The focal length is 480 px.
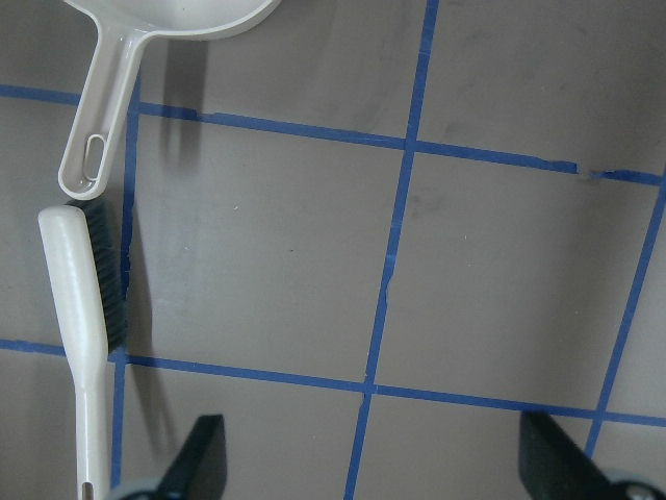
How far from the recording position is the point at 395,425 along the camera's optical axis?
48.7cm

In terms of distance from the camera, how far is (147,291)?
454 millimetres

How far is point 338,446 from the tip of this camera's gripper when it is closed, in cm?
36.2

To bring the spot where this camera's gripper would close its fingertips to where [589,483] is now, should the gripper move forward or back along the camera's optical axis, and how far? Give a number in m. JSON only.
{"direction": "back", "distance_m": 0.050}

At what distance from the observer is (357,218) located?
1.448 feet

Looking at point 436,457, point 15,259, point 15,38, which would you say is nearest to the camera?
point 15,38

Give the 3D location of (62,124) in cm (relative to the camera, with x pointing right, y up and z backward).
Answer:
(-24.2, 10.7, -41.9)

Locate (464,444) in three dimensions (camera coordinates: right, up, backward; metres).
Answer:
(0.129, -0.203, -0.493)

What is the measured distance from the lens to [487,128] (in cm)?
42.6

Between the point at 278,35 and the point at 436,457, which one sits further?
the point at 436,457

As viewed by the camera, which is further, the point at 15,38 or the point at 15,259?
the point at 15,259

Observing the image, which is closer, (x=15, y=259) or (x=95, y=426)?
(x=95, y=426)

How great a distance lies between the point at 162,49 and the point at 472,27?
26.4 centimetres

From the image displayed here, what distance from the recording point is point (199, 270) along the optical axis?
1.476 ft

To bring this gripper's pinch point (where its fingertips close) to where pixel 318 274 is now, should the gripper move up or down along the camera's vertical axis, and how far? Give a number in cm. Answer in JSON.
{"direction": "up", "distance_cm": 3.4}

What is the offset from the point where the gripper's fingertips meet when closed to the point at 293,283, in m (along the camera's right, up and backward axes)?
(-0.054, 0.025, -0.294)

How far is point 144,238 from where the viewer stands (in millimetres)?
442

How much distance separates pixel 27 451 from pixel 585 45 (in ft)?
2.160

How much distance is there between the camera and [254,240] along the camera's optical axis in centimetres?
44.5

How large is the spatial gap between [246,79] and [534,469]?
0.372 m

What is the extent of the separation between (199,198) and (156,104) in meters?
0.088

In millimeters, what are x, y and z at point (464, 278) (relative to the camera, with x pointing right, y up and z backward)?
(119, -30, -455)

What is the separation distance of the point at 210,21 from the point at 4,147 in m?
0.215

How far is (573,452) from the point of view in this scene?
0.390 feet

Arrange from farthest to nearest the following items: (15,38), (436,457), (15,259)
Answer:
(436,457) → (15,259) → (15,38)

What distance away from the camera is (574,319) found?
46.5 cm

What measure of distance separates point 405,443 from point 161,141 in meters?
0.376
